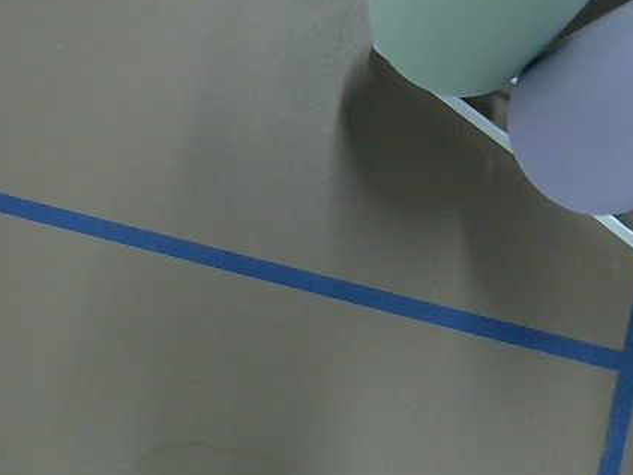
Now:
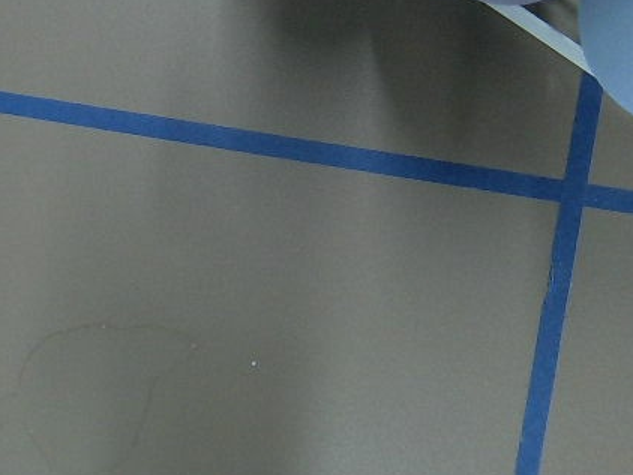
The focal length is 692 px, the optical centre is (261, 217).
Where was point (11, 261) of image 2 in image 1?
[125, 378]
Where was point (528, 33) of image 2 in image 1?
[597, 220]
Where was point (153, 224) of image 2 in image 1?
[256, 356]
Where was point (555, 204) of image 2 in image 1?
[614, 373]
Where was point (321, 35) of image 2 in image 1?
[417, 204]
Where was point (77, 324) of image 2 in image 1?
[179, 441]
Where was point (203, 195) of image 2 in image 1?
[302, 335]
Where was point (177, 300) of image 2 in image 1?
[272, 428]
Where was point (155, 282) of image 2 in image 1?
[253, 409]
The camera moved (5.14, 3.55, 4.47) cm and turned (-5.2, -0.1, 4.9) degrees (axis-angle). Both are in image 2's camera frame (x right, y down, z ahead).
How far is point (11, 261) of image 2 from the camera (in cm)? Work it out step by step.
Same point in image 1: (125, 378)
Lens distortion: small
Corrected for the turn = (125, 378) rotated by (5.2, 0.1, -4.9) degrees = (140, 324)
Shift in x = 140 − 11 = 129 px
Pixels from centre = 140 − 261 = -121 px
Depth = (focal length × move right − pixels from centre × move ahead) ÷ shift = (692 × 5.14 − (-121) × 4.47) ÷ 129 = (3556.88 − (-540.87)) ÷ 129 = 4097.75 ÷ 129 = 31.8 cm
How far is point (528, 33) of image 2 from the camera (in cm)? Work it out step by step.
Same point in image 1: (597, 220)
Lens distortion: small
Corrected for the turn = (597, 220) rotated by (5.2, 0.1, -4.9) degrees = (597, 128)
Shift in y = 128 − 33 = 95 px
Pixels from centre = 128 − 217 = -89 px
Depth = (focal length × move down − pixels from centre × move ahead) ÷ shift = (692 × 3.55 − (-89) × 4.47) ÷ 95 = (2456.6 − (-397.83)) ÷ 95 = 2854.43 ÷ 95 = 30.0 cm
